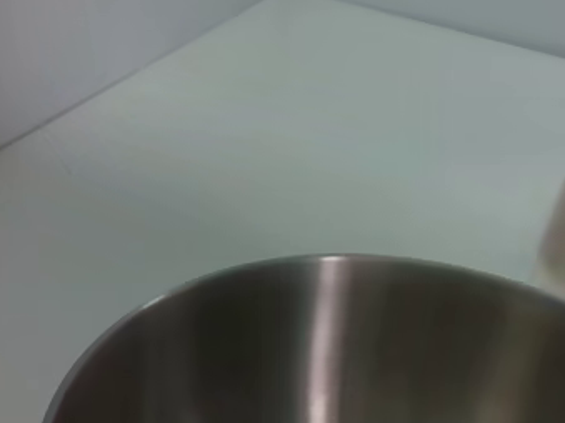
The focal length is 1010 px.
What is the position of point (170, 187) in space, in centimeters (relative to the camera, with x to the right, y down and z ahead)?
(-6.3, -1.4, 57.2)

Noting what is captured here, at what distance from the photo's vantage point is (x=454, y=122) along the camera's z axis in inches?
26.95

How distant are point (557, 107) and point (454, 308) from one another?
38.5cm

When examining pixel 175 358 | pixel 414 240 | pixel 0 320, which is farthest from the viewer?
pixel 414 240

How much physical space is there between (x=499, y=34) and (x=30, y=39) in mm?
399

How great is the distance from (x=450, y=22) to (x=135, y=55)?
0.280 meters

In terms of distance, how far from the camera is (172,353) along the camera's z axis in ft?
1.113

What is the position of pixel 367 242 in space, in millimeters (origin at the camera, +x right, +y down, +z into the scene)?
(45, 17, 544)

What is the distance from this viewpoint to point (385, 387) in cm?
38.0

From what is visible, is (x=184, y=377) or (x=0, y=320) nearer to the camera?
(x=184, y=377)

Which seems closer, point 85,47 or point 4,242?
point 4,242

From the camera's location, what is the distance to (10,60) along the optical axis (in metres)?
0.567

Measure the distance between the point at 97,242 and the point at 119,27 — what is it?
0.639 feet

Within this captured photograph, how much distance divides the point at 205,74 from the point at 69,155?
0.153 m

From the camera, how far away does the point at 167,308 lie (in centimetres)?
33.3

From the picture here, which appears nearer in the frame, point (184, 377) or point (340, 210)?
point (184, 377)

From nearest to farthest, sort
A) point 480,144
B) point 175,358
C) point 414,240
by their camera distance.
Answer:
1. point 175,358
2. point 414,240
3. point 480,144

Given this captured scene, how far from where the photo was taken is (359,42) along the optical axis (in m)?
0.788

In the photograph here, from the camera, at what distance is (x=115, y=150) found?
0.601 m

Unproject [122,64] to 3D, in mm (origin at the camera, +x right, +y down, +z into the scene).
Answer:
(-106, -98, 676)

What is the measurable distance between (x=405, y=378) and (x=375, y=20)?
0.501 meters

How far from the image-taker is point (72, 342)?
1.466ft

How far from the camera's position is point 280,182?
1.939 feet
